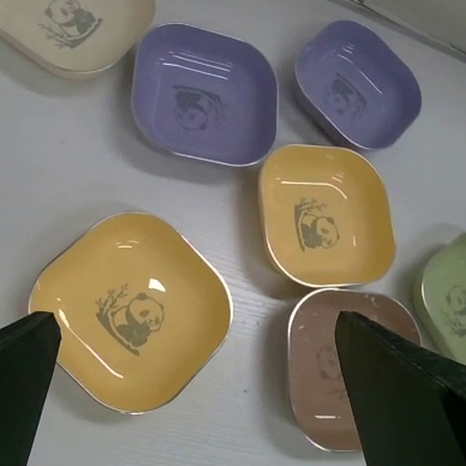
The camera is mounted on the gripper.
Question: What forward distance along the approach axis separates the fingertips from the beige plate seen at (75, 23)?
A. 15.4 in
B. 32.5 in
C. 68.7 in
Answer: A. 15.4 in

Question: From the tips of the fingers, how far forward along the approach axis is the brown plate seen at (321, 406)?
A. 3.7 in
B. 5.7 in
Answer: A. 3.7 in

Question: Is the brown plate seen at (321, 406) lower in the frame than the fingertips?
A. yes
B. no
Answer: A. yes

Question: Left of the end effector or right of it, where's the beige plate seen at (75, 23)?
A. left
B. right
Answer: A. left

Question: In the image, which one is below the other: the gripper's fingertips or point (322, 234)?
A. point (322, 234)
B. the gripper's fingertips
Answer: B. the gripper's fingertips

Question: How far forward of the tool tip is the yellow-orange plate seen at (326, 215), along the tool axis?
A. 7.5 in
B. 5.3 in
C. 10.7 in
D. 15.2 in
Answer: C. 10.7 in

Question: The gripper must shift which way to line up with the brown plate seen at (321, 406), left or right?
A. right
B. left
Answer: A. right

